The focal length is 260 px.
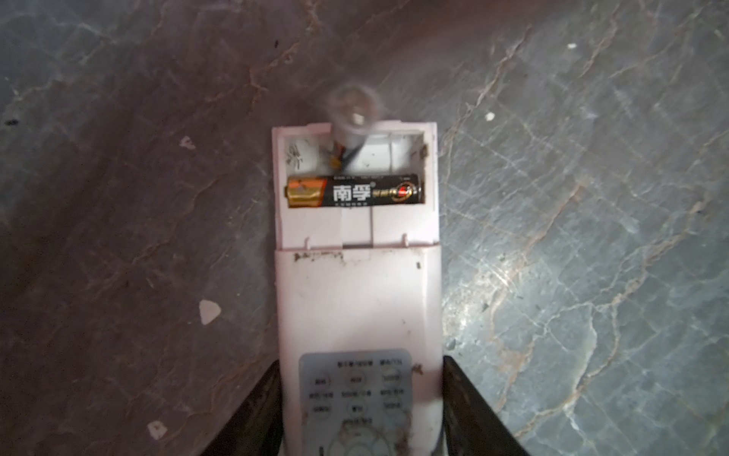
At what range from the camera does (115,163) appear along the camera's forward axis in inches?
3.79

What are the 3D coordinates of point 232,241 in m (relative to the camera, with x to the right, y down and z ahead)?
(-0.049, 0.005, 0.097)

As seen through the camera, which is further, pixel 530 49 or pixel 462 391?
pixel 530 49

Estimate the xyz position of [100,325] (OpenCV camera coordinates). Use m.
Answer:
(-0.100, 0.036, 0.098)

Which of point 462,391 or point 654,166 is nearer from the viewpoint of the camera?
point 462,391

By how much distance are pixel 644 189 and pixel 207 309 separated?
0.170 m

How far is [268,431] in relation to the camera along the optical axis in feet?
0.219

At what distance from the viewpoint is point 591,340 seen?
9.7 cm

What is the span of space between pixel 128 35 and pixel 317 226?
0.325 feet

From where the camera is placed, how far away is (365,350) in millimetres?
79

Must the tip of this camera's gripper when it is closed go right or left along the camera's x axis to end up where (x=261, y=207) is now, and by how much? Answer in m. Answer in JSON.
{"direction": "left", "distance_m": 0.037}

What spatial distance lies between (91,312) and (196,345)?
1.65 inches

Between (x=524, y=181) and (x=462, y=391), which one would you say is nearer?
(x=462, y=391)

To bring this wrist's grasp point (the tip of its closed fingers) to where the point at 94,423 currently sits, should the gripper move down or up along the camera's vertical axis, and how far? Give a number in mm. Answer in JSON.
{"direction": "down", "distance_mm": 21}

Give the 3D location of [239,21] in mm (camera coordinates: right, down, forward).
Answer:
(-45, -70, 94)

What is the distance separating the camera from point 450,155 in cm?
9.6

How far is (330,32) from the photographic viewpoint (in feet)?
0.310

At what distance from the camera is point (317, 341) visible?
0.079 meters

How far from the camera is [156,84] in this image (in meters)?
0.095

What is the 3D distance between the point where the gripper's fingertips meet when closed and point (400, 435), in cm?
2.2

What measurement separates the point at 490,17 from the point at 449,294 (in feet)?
0.318

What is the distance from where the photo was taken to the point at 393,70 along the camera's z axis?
0.311 feet

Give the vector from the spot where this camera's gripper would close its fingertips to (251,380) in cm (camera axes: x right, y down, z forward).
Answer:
(-4.2, 0.5, 0.4)

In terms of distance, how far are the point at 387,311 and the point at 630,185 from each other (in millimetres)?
102

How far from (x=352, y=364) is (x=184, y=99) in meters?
0.106
